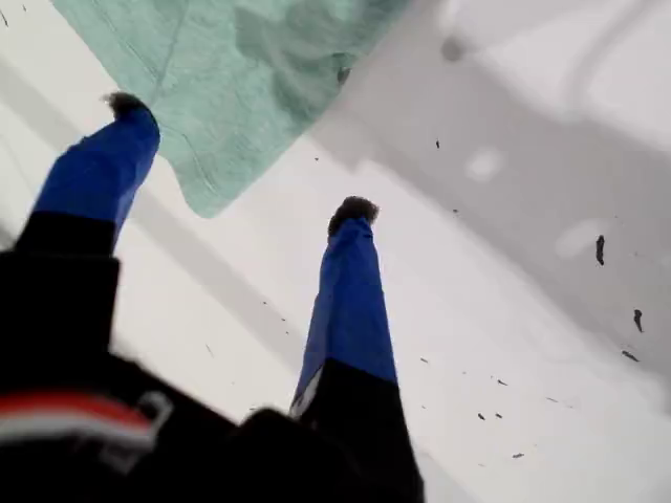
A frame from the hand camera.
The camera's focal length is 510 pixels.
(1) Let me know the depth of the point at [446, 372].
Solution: 247 millimetres.
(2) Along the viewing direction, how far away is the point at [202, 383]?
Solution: 360 millimetres.
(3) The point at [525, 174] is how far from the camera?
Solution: 179 millimetres.
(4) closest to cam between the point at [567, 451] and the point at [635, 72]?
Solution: The point at [635, 72].
